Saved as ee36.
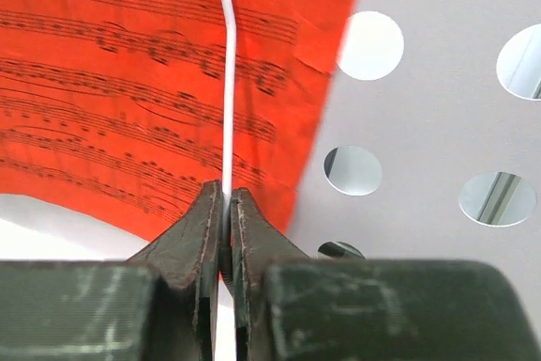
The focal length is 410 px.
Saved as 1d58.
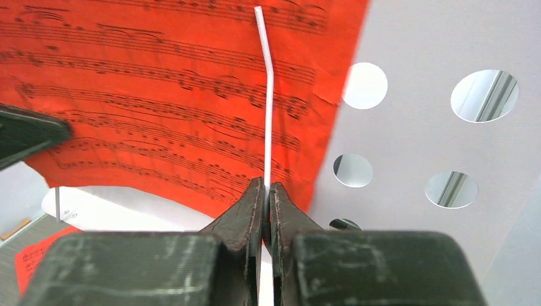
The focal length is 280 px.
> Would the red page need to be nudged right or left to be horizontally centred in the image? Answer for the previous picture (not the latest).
right
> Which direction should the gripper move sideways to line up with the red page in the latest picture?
left
